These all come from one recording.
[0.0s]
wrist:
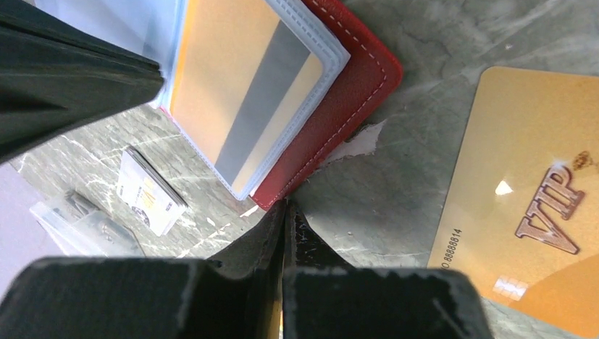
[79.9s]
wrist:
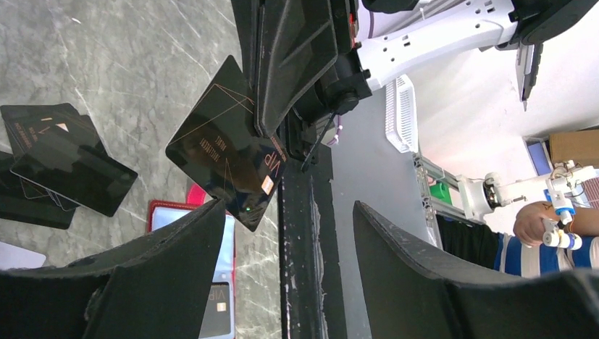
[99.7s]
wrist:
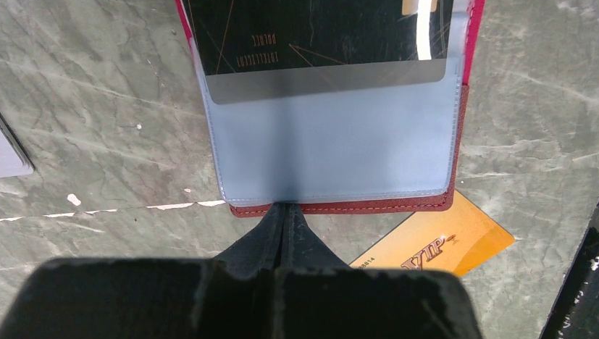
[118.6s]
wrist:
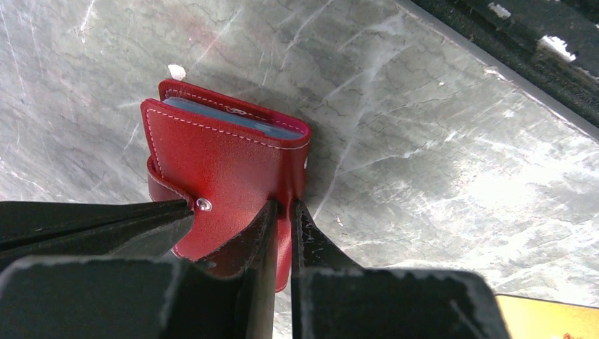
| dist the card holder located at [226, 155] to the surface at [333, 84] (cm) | 5.3 |
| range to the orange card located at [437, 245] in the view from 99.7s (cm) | 16.3 |
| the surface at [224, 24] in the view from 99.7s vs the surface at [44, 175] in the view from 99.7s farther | surface at [44, 175] in the view from 99.7s |
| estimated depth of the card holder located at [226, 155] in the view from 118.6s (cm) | 13.2 |
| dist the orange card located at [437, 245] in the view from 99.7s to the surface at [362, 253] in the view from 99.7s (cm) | 3.9 |
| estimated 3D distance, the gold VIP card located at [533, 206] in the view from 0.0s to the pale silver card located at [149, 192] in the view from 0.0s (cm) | 22.9 |
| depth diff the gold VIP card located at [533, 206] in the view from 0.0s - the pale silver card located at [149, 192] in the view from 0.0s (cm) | -14.3 |
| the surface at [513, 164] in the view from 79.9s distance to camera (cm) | 217.4 |
